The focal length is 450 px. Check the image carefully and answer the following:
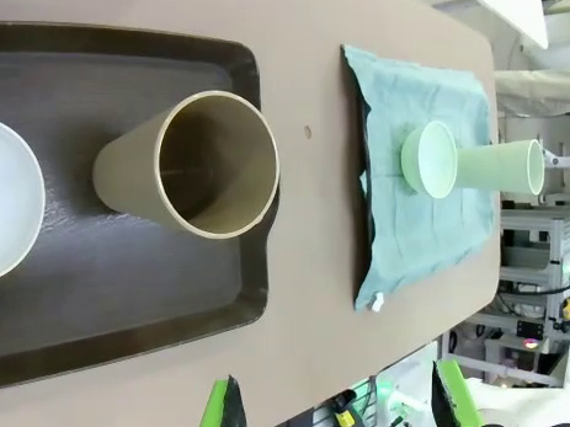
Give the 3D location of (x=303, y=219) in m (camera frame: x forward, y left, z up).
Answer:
(0.599, -0.025, -0.008)

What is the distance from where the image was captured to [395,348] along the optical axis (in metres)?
0.794

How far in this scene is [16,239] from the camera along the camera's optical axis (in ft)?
0.995

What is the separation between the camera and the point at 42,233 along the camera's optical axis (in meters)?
0.347

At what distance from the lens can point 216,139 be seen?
0.322 metres

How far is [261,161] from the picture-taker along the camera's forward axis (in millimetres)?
303

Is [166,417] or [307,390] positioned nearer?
[166,417]

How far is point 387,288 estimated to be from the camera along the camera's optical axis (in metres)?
0.681

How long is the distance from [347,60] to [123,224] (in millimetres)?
422

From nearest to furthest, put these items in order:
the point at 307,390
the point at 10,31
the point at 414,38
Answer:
1. the point at 10,31
2. the point at 307,390
3. the point at 414,38

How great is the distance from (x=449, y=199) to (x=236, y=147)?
22.18 inches

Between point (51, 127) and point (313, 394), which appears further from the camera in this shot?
point (313, 394)

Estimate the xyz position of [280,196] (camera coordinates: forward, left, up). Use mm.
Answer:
(562, 6, 22)

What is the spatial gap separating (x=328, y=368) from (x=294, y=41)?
0.480 m

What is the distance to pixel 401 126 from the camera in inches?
26.93

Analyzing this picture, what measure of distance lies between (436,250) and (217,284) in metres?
0.436

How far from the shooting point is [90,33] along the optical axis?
346mm

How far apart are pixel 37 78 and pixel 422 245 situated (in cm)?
62.1

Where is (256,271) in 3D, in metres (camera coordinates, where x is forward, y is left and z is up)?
(0.517, 0.033, -0.067)

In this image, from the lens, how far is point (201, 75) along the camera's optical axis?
0.460 meters

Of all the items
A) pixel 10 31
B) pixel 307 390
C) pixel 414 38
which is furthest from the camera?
pixel 414 38

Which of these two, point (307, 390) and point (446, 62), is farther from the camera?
point (446, 62)

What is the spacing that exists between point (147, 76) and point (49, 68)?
0.101m
